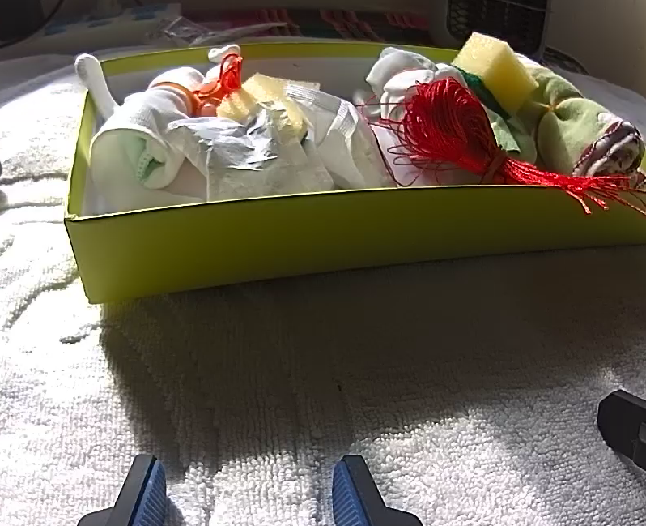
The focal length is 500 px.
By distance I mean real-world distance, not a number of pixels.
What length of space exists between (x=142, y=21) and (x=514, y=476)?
1.376 ft

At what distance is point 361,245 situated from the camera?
0.16 m

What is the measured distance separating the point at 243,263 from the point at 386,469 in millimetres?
75

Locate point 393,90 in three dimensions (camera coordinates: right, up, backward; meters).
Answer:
(0.034, 0.081, -0.223)

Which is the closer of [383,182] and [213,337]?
[213,337]

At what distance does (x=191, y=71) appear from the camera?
0.22 meters

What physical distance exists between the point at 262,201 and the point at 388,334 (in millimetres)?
58

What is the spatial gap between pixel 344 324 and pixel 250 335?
30 mm

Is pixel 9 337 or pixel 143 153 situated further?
pixel 143 153

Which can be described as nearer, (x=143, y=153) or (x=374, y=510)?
(x=374, y=510)

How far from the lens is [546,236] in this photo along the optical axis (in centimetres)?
18.9

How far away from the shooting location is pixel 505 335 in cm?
16.4

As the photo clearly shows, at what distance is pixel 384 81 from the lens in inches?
9.42

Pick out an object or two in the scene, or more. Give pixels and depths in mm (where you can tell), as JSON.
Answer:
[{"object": "yellow sponge", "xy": [495, 63], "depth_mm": 226}, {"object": "rolled green cloth", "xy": [572, 120], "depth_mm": 220}, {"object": "red thread tassel", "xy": [451, 128]}, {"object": "yellow-green box", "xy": [329, 241], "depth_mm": 158}]

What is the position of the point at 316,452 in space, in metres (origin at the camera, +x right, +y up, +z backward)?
(-0.001, -0.050, -0.126)

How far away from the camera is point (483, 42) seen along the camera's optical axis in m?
0.24

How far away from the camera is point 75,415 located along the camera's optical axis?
0.12m

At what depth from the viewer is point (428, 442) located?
0.431ft
